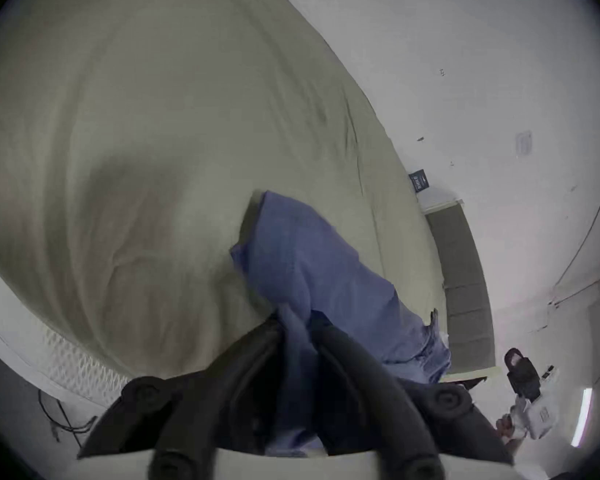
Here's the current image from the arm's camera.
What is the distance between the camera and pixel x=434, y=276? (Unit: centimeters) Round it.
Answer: 87
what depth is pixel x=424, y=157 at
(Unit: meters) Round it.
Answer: 1.10
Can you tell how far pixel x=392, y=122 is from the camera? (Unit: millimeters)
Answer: 977
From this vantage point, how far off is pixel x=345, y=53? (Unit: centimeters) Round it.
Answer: 72
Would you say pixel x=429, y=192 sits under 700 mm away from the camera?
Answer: No.
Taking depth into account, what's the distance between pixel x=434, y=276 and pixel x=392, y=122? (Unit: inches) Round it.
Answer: 34
